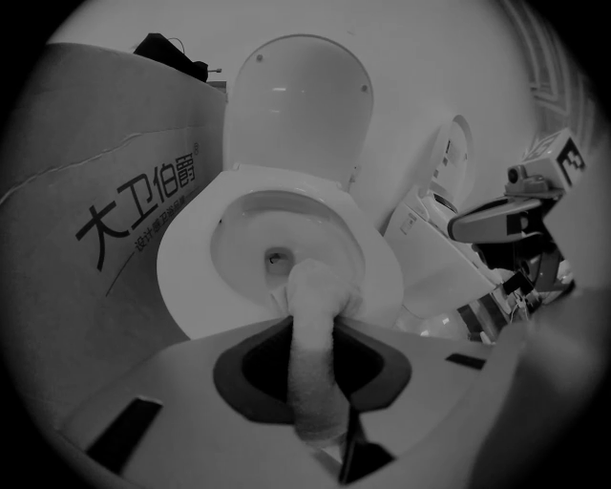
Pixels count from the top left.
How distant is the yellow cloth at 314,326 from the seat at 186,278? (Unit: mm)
129
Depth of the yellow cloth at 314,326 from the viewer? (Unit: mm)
83
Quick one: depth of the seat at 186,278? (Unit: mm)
116
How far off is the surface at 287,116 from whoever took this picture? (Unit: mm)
282
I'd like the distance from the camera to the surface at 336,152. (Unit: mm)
350
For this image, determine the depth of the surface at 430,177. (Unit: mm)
509
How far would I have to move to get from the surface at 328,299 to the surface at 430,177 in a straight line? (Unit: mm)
777
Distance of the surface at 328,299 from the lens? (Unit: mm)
100
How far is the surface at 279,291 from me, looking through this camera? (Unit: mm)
113
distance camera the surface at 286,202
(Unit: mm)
389
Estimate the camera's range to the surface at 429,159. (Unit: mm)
598
